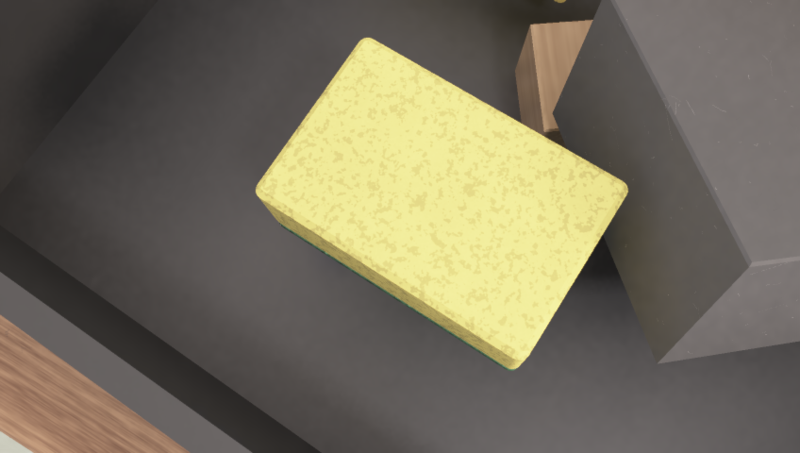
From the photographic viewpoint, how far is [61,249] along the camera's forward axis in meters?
0.337

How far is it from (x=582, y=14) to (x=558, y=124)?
0.094m

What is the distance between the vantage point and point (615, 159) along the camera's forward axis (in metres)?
0.256

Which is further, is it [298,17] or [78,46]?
[298,17]

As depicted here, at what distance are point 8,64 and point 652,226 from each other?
0.775ft

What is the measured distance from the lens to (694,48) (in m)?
0.240

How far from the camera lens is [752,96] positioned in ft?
0.760

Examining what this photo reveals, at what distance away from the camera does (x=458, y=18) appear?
1.187ft

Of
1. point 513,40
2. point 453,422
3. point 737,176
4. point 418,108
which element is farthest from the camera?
point 513,40

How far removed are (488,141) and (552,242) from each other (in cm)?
3.5

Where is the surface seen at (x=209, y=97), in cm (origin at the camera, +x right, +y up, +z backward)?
(-8.3, 5.6, -35.3)

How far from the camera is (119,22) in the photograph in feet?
1.139

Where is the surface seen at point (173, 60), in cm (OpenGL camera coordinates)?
(-10.0, 7.3, -35.7)

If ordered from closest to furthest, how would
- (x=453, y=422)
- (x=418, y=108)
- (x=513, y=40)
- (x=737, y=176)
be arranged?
1. (x=737, y=176)
2. (x=418, y=108)
3. (x=453, y=422)
4. (x=513, y=40)

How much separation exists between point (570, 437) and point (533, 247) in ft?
0.407

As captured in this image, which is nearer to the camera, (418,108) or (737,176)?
(737,176)

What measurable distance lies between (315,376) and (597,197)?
0.485ft

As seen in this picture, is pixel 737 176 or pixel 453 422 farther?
pixel 453 422

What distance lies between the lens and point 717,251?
8.25 inches

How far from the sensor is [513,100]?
0.353m

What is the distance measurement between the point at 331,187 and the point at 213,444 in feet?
0.256

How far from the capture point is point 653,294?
0.795 feet

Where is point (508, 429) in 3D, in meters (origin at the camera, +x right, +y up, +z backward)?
(0.043, -0.081, -0.321)
